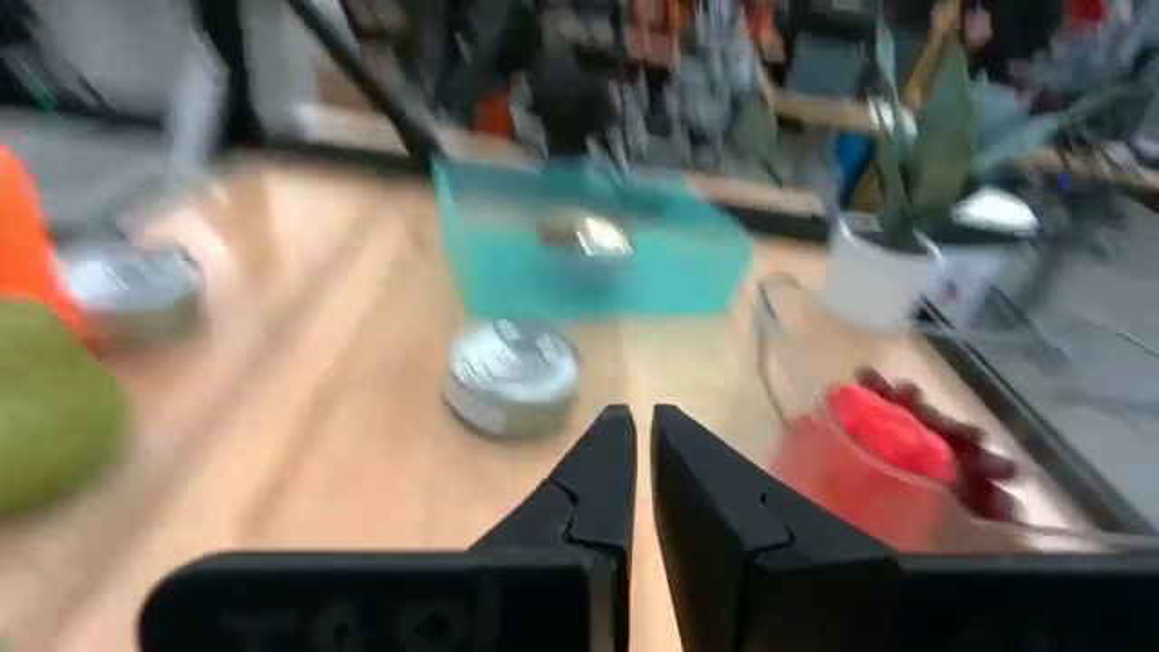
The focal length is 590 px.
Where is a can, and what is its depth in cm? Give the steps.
Pixel: (513, 377)
Edges: (450, 366), (574, 392)
Apparent size = √((574 - 450)² + (392 - 366)²) = 127 px
True size ≈ 7.6 cm
Distance from the camera = focal length · true size / apparent size = 590 · 7.6 / 127 = 35.3 cm
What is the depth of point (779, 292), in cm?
58.5
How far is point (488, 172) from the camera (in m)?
0.56
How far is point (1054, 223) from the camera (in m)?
2.54
